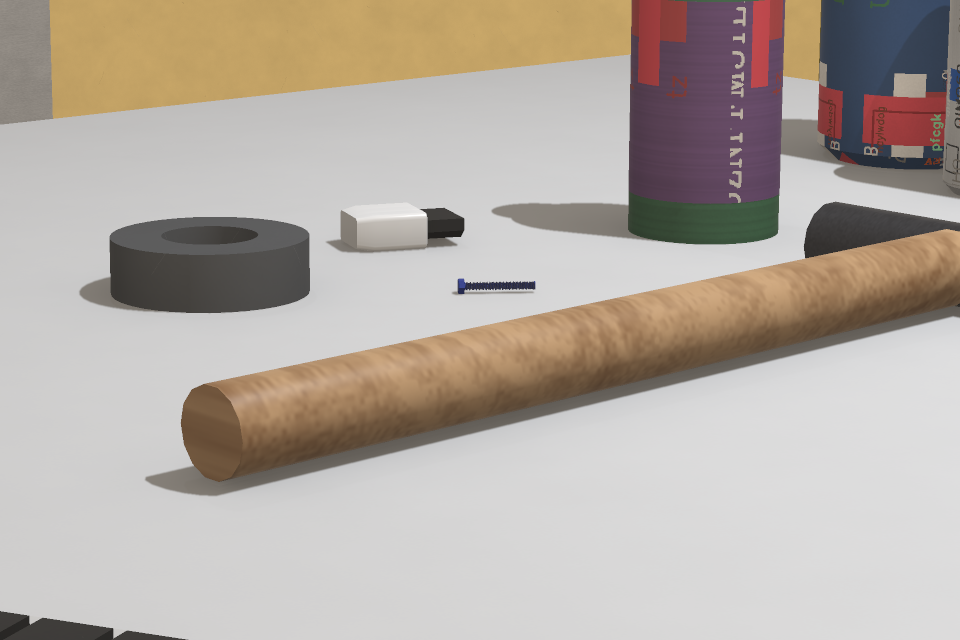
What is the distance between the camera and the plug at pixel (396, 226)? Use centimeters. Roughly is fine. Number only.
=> 99
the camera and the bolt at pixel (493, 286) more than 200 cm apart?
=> no
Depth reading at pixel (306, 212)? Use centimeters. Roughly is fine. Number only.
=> 107
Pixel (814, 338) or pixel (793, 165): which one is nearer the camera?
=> pixel (814, 338)
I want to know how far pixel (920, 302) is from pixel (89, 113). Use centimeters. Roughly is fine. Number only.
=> 319
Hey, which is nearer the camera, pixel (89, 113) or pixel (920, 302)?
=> pixel (920, 302)
